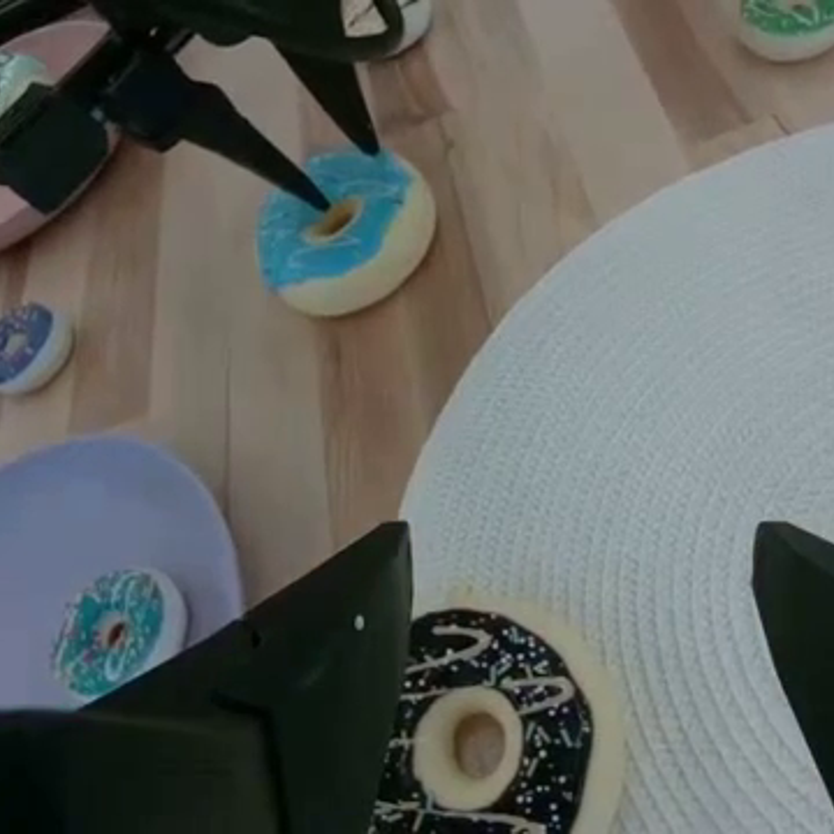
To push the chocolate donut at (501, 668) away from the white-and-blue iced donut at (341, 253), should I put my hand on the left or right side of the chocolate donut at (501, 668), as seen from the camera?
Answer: left
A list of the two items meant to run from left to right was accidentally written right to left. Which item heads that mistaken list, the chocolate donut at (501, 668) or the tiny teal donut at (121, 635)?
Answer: the chocolate donut
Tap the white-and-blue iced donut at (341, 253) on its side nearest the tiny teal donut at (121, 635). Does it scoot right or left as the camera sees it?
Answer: right
